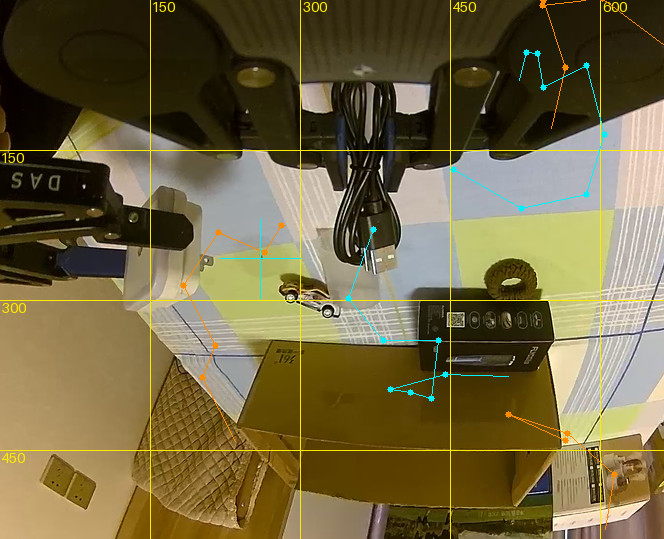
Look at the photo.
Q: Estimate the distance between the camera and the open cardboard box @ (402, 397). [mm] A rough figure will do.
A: About 356 millimeters
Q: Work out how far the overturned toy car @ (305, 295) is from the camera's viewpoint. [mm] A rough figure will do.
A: About 363 millimeters
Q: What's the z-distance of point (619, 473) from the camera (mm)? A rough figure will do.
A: About 399 millimeters
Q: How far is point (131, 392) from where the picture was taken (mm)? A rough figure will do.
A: About 939 millimeters
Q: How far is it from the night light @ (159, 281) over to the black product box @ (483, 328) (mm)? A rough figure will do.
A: About 263 millimeters
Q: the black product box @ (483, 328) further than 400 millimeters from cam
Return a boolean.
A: False
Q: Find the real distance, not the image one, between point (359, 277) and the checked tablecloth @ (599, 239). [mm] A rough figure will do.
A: About 232 millimeters
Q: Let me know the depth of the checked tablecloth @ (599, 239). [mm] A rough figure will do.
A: About 264 millimeters
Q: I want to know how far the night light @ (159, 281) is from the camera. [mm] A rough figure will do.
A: About 175 millimeters
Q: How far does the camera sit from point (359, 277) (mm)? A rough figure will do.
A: About 358 millimeters
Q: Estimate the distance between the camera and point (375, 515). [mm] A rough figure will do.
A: About 1333 millimeters
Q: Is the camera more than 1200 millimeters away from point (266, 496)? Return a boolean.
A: False
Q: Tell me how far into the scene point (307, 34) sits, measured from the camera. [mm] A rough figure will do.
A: About 50 millimeters
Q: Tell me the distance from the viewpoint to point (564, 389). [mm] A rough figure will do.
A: About 403 millimeters
